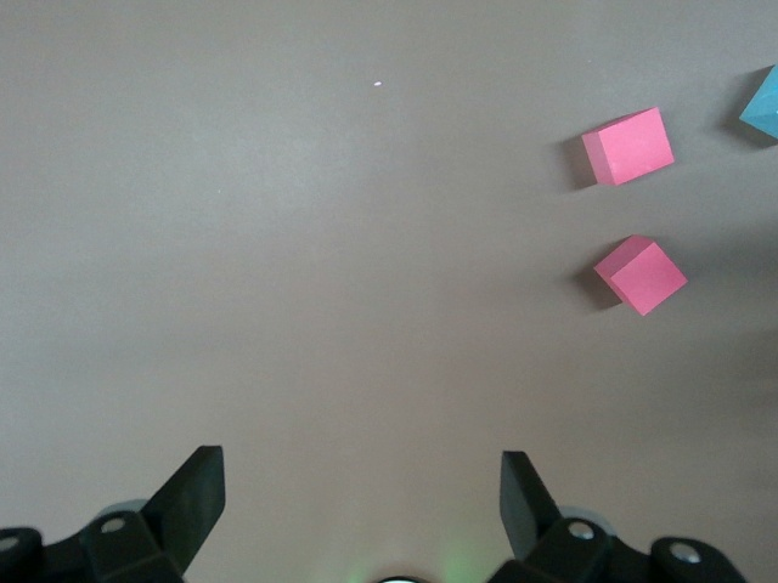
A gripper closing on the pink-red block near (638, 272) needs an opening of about 6 centimetres.
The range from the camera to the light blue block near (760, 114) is 48 centimetres.
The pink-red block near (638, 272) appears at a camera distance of 51 centimetres.
